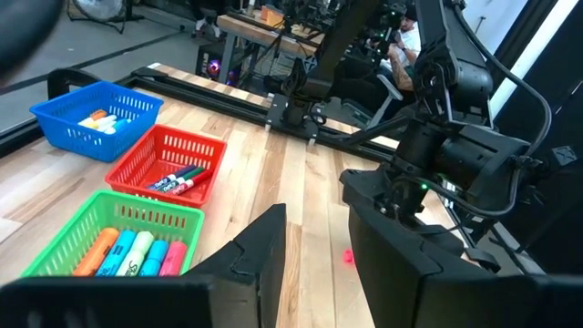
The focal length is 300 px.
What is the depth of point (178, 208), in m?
0.317
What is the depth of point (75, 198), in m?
0.356
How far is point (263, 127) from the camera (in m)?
0.684
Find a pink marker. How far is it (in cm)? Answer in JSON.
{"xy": [177, 258], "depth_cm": 31.1}
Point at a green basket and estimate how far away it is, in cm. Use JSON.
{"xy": [120, 210], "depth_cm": 31.2}
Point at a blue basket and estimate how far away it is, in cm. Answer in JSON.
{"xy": [116, 97], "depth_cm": 51.1}
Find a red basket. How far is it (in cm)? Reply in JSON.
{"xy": [168, 148], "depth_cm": 45.7}
